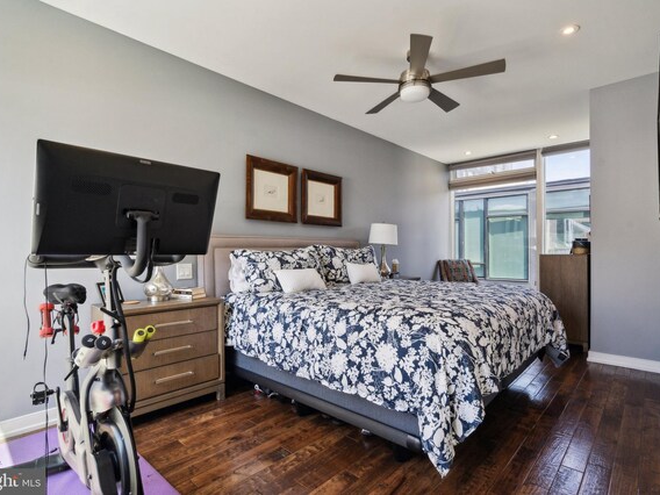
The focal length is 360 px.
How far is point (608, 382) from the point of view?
9.44 feet

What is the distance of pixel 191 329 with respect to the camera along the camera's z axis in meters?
2.46

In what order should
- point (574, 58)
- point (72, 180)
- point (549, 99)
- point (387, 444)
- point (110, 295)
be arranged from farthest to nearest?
point (549, 99), point (574, 58), point (387, 444), point (110, 295), point (72, 180)

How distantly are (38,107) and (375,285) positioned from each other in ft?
9.03

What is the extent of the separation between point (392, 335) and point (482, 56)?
2.42 meters

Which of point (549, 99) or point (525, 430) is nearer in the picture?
point (525, 430)

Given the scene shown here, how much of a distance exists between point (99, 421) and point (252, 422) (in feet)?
3.96

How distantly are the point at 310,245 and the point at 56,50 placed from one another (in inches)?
97.5

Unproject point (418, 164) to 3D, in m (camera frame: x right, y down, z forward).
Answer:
(1.42, -1.32, 5.72)

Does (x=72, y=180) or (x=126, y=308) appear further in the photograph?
(x=126, y=308)

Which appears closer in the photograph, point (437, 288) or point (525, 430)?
point (525, 430)

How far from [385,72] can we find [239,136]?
1.42m

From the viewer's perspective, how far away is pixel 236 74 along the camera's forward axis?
3.20m

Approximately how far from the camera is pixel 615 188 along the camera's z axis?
3312 millimetres

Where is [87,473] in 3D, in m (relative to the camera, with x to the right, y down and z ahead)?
(-0.85, 0.80, 1.29)

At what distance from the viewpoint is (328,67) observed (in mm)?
3060

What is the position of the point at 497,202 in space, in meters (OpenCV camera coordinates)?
(3.11, -0.83, 6.60)

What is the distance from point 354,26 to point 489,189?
487 centimetres

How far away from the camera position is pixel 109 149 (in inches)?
102

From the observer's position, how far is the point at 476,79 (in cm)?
321

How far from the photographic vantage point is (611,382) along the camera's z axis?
287cm

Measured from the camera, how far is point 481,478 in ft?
5.54

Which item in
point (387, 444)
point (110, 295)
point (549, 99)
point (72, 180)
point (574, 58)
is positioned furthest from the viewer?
point (549, 99)
